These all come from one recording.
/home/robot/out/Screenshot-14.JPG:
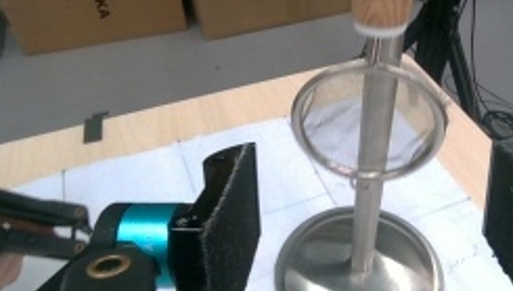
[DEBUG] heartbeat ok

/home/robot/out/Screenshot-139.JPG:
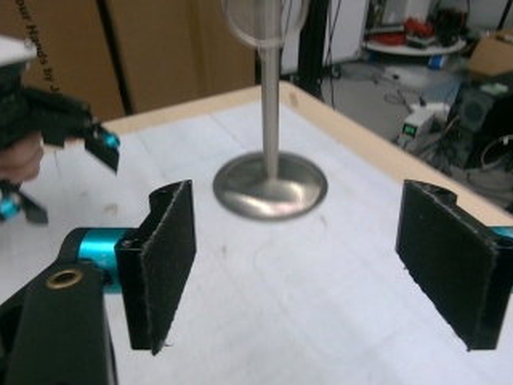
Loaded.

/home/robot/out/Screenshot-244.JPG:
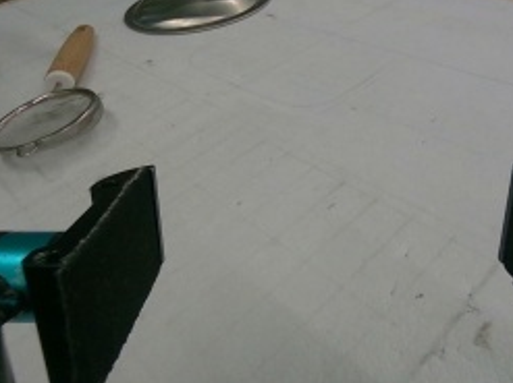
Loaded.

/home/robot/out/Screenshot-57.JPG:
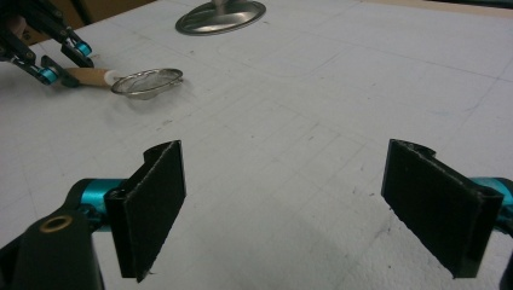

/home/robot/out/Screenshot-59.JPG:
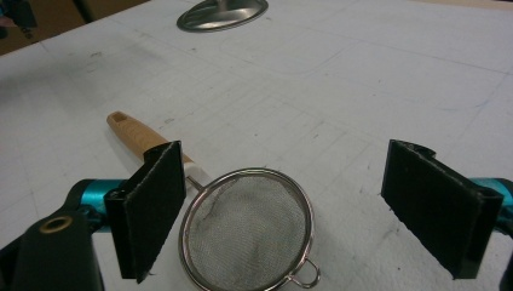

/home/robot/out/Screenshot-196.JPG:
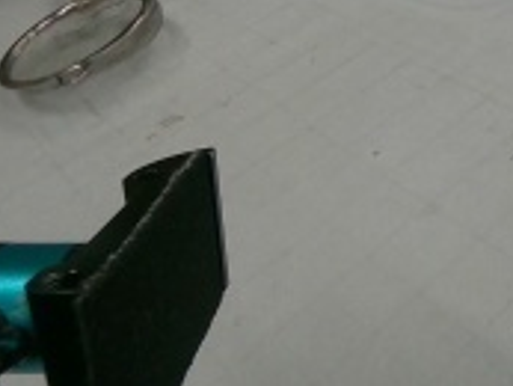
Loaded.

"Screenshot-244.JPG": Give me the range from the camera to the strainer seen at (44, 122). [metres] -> From where the picture was taken, the strainer seen at (44, 122) is about 0.31 m away.
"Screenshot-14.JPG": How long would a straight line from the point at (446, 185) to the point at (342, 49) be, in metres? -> A straight line from the point at (446, 185) to the point at (342, 49) would be 1.45 m long.
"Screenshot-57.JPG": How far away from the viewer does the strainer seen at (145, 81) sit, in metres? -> The camera sees the strainer seen at (145, 81) at a depth of 0.30 m.
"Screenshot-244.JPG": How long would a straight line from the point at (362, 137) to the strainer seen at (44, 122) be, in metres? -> The point at (362, 137) and the strainer seen at (44, 122) are 0.21 m apart.
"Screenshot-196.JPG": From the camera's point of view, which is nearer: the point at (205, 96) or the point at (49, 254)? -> Of the point at (205, 96) and the point at (49, 254), nearest the camera position is the point at (49, 254).
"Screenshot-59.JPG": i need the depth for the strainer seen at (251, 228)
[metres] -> Seen from the camera, the strainer seen at (251, 228) lies at a depth of 0.14 m.
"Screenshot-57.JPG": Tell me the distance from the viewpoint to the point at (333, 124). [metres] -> The point at (333, 124) appears at a camera distance of 0.20 m.
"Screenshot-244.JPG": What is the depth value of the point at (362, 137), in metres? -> Along the camera's viewing axis, the point at (362, 137) is 0.24 m out.
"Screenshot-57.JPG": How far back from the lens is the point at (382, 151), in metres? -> The z-distance from the camera to the point at (382, 151) is 0.17 m.
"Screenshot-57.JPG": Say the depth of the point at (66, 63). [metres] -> Looking through the camera, the point at (66, 63) is about 0.38 m away.
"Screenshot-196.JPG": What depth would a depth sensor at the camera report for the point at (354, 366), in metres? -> The camera sees the point at (354, 366) at a depth of 0.15 m.
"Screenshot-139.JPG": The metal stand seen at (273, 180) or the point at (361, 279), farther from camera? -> Ranking the metal stand seen at (273, 180) and the point at (361, 279) by depth, the farther comes out as the metal stand seen at (273, 180).
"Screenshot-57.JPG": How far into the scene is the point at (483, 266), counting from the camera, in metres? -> From where the picture was taken, the point at (483, 266) is about 0.12 m away.
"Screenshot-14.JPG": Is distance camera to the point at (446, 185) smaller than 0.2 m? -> No
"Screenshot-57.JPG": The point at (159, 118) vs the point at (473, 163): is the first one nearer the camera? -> No
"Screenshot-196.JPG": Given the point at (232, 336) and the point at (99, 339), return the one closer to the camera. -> Weighing the point at (232, 336) against the point at (99, 339) for camera distance, the nearer is the point at (99, 339).
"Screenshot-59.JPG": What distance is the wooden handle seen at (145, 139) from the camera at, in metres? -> In camera coordinates, the wooden handle seen at (145, 139) has a depth of 0.19 m.
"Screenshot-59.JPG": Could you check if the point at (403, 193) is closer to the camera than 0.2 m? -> Yes
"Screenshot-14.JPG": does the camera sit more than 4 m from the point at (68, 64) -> No
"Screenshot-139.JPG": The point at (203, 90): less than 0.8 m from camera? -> No
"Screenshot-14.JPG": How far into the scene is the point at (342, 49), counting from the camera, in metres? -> Measured from the camera, the point at (342, 49) is 1.83 m away.
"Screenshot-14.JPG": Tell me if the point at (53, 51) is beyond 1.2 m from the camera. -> Yes
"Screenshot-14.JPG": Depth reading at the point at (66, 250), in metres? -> Measured from the camera, the point at (66, 250) is 0.29 m away.
